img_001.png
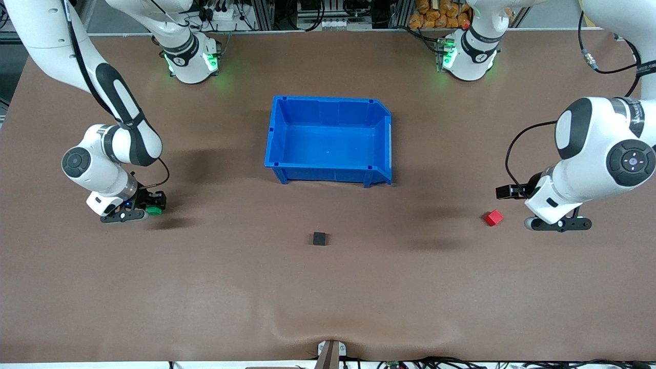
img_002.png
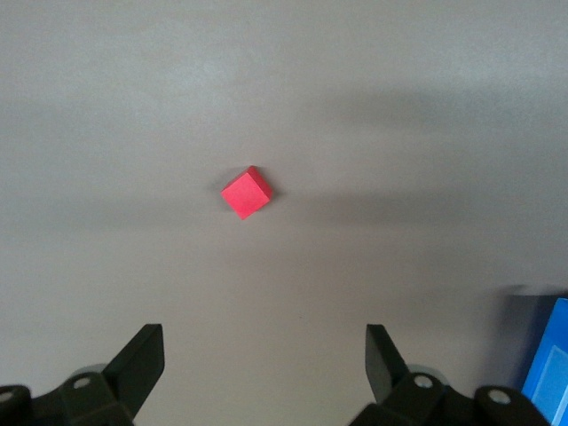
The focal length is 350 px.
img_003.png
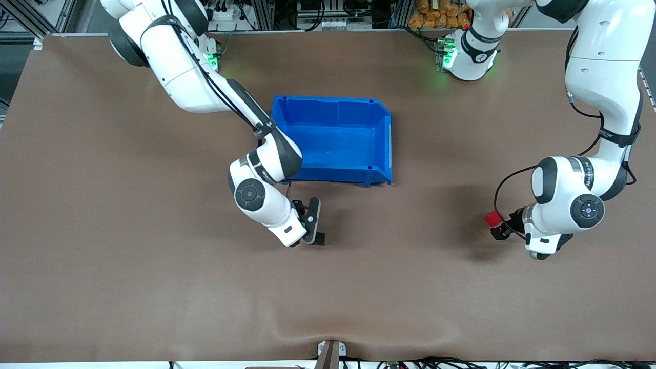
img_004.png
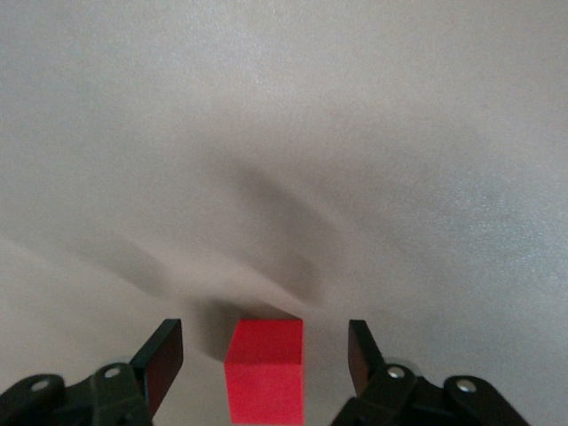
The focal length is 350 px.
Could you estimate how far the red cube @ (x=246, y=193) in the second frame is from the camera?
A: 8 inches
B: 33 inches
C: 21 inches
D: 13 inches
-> D
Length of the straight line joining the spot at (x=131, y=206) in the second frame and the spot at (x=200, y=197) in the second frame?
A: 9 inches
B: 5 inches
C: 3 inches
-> C
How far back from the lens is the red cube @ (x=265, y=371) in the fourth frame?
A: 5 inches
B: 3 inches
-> A
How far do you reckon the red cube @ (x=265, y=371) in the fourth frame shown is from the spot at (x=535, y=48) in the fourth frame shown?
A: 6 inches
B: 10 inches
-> A
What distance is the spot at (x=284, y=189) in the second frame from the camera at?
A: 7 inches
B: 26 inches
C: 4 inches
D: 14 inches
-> D
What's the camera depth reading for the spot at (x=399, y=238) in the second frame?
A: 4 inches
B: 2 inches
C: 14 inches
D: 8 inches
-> C
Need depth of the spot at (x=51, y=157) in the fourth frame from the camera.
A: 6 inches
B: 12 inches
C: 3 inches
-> A
